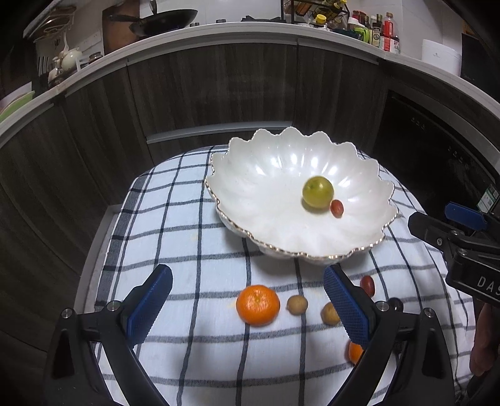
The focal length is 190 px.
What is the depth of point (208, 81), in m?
0.524
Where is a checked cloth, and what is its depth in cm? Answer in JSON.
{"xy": [200, 355], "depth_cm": 15.5}
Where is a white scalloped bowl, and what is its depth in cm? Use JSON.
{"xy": [256, 182], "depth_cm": 32.9}
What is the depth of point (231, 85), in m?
0.547
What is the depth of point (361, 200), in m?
0.278
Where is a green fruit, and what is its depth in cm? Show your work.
Location: (318, 189)
Opposite edges: (318, 175), (318, 208)
Size in pixels = 208 − 175 = 33 px
Actual size ≈ 4.7 cm
Depth = focal length × actual size / size in pixels = 190 × 4.7 / 33 = 27.1 cm
